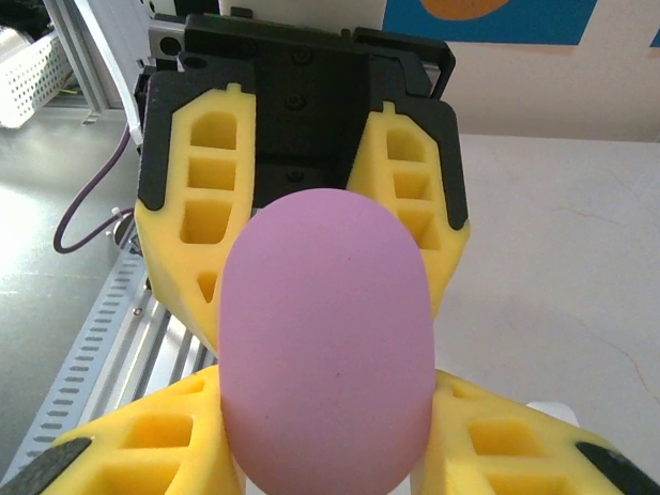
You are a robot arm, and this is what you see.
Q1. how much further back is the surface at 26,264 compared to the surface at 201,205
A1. About 396 mm.

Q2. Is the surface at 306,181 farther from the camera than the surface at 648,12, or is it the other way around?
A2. The surface at 648,12 is deeper.

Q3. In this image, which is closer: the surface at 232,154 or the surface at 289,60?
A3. That would be the surface at 232,154.

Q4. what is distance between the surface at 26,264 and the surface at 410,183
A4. approx 540 mm

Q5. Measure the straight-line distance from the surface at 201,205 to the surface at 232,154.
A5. 15 mm

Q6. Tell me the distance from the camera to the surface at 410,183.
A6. 112 mm, roughly.

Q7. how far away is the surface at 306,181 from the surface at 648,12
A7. It comes to 731 mm.

